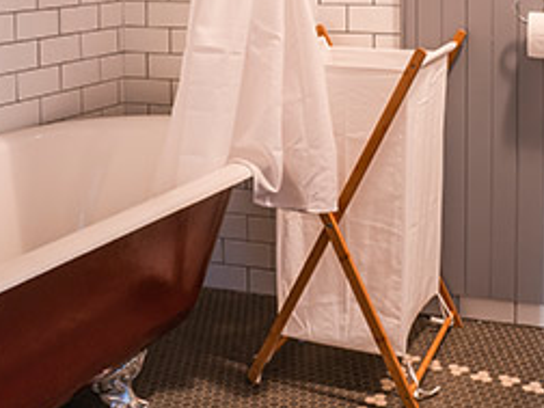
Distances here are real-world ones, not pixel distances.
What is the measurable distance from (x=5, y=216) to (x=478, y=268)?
141 centimetres

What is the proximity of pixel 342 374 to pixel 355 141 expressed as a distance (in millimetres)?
660

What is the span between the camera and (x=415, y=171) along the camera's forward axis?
9.19 ft

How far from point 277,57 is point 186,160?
331mm

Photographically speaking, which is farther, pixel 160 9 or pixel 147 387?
pixel 160 9

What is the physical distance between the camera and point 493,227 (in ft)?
10.7

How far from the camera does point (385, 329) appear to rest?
2828 mm

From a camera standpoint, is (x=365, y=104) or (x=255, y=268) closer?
(x=365, y=104)

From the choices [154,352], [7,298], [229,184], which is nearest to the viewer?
[7,298]

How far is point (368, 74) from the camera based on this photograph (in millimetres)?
2758

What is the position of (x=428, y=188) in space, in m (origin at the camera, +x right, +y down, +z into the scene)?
(0.44, -0.04, 2.96)

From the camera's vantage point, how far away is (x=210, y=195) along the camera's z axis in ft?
8.15

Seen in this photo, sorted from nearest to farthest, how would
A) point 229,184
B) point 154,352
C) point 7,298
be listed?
point 7,298 → point 229,184 → point 154,352

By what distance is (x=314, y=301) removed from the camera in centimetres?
294

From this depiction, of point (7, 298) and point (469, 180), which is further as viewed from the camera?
point (469, 180)

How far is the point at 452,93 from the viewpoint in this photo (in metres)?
3.21

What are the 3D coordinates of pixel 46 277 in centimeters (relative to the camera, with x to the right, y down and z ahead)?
(-42, 14, 208)

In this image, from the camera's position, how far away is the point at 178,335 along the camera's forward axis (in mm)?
3318

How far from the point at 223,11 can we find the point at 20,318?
0.88m

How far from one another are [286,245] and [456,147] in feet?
2.19

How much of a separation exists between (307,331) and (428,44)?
96 cm

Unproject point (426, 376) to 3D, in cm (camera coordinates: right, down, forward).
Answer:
(43, 47, 295)

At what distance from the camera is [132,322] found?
245cm
